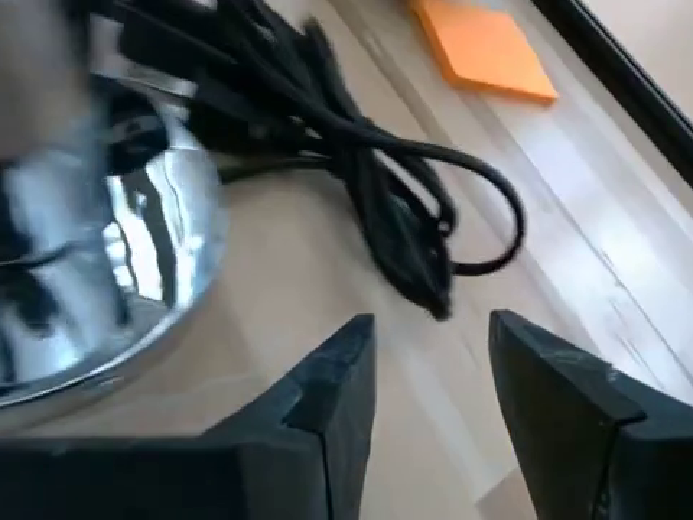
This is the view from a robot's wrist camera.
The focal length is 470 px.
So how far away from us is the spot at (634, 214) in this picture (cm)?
24.5 cm
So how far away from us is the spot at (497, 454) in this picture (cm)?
14.0 cm
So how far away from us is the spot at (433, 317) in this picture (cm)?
15.4 cm
